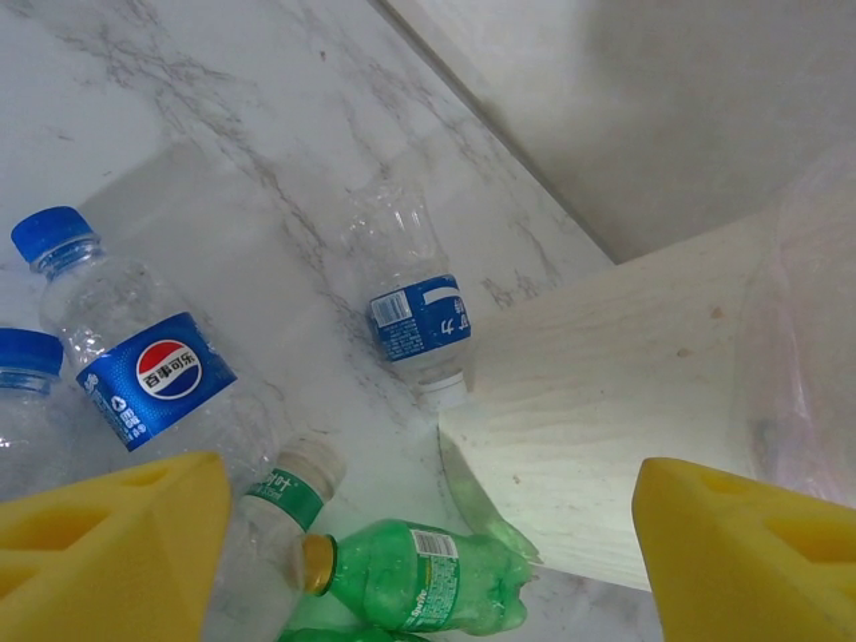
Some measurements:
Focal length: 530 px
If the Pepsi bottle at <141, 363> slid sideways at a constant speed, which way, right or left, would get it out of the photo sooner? left
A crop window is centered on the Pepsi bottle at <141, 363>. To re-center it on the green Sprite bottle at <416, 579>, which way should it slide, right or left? right
